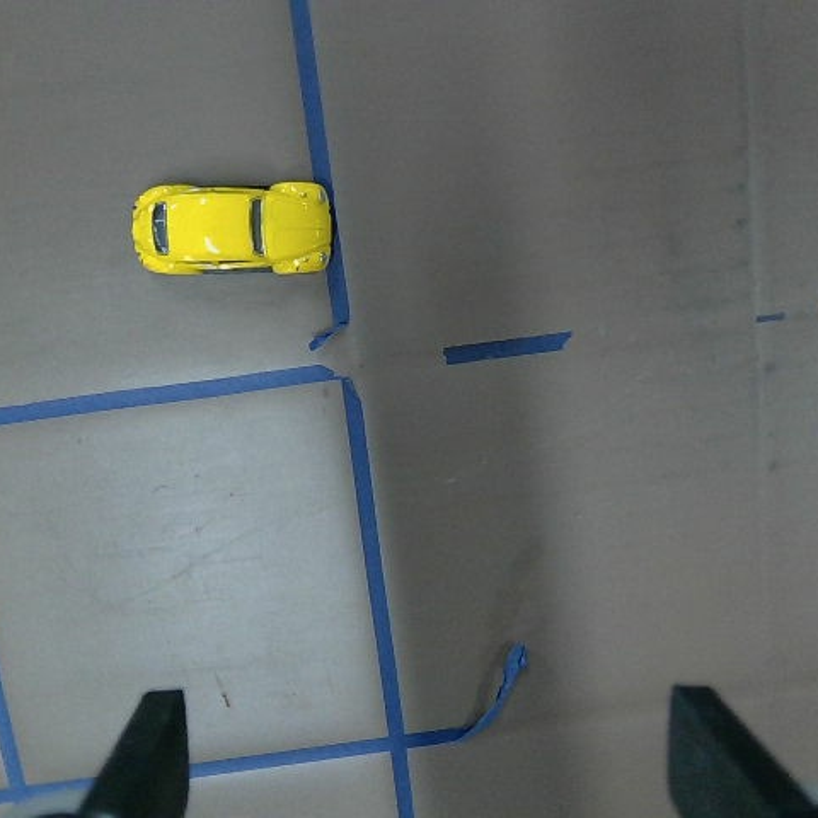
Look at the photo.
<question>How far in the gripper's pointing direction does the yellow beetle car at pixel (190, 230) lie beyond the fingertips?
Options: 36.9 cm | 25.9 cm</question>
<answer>25.9 cm</answer>
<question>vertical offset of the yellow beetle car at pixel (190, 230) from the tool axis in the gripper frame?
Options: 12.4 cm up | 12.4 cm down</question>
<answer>12.4 cm up</answer>
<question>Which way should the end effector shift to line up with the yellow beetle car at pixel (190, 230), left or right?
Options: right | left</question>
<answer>left</answer>
